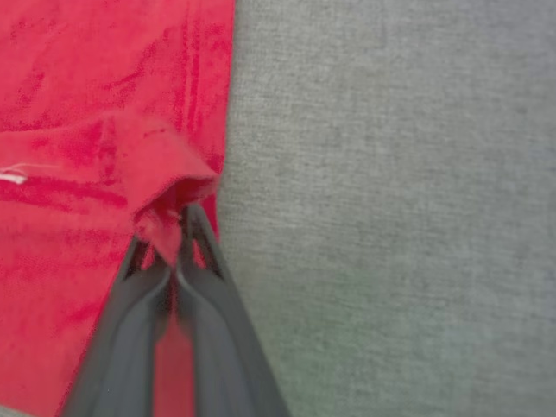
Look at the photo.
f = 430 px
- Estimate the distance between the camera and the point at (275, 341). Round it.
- The camera is separated from the point at (275, 341) by 5 inches.
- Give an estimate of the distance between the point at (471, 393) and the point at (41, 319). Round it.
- From the point at (471, 393) to the point at (41, 319) it is 5 inches.
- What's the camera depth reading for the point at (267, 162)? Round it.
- The point at (267, 162) appears at a camera distance of 6 inches.
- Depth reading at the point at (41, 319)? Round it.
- From where the picture was taken, the point at (41, 319) is about 5 inches away.
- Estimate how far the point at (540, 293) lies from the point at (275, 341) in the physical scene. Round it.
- The distance from the point at (275, 341) to the point at (540, 293) is 3 inches.
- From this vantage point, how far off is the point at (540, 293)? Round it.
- The depth of the point at (540, 293) is 6 inches.
